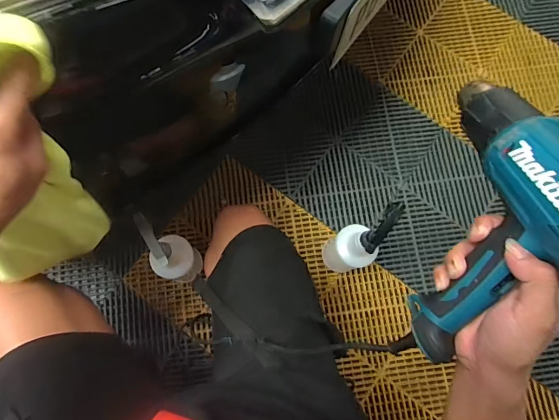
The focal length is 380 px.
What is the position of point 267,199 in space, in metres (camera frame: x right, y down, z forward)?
(-0.032, -0.027, 0.932)

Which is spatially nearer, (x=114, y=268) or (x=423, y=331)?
(x=423, y=331)

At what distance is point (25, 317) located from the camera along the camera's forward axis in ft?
1.599

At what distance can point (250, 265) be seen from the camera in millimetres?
657

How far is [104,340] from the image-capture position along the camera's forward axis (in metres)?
0.518

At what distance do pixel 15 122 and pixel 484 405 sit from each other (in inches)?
18.22

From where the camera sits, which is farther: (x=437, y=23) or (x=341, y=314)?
(x=437, y=23)

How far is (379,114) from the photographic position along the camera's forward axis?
1023 millimetres

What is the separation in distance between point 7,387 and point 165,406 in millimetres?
195

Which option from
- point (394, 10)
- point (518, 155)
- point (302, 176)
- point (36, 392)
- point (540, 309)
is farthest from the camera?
point (394, 10)

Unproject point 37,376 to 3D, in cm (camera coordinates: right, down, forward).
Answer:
(-30.9, 21.2, 46.9)

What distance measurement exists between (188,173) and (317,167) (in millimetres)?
319

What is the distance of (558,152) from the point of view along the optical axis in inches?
12.21

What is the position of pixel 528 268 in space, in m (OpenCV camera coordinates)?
(0.188, 0.044, 0.304)

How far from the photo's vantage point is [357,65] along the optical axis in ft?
3.407

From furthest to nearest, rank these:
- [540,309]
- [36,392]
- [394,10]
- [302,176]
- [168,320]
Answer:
[394,10], [302,176], [168,320], [36,392], [540,309]

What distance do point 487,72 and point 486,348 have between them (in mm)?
962

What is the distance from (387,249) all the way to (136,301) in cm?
60.2

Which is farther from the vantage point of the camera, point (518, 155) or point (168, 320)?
point (168, 320)

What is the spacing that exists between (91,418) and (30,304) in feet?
0.557

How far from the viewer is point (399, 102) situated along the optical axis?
1.028 metres

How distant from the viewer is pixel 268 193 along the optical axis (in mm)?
936

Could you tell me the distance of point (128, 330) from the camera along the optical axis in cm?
85.0
